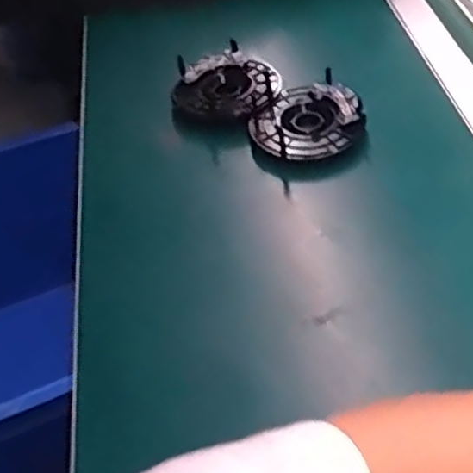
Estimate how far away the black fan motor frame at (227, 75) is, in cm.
64.8
